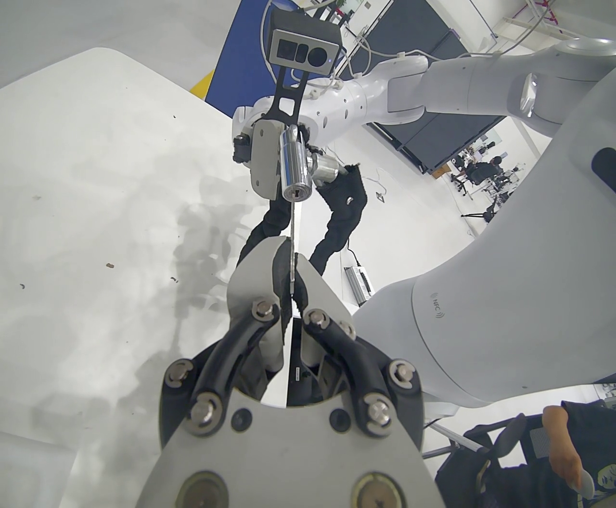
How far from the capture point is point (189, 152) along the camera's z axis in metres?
0.482

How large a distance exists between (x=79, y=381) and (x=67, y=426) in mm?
43

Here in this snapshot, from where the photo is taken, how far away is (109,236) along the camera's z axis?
1.033 feet

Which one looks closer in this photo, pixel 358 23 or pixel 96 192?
pixel 96 192

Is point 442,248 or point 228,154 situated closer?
point 228,154

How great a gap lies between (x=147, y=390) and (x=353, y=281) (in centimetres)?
140.7

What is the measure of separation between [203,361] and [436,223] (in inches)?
156.03

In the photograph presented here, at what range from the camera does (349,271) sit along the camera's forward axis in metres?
1.585

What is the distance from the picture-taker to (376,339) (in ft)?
1.289

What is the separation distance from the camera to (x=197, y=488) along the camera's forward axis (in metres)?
0.046

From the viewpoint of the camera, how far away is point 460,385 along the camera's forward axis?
0.300 meters

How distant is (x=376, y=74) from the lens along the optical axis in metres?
0.418

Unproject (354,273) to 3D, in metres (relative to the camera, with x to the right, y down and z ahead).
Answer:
(0.408, 0.103, 1.548)

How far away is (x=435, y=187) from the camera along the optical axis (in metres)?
4.292

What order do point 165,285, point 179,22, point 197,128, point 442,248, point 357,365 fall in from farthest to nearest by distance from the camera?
point 442,248 > point 179,22 > point 197,128 > point 165,285 > point 357,365

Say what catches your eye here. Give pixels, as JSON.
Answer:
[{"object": "flat key", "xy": [292, 241]}, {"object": "chrome lock", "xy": [292, 164]}]

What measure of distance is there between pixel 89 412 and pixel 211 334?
151 millimetres

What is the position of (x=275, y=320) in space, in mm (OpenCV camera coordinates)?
(-7, 23, 84)
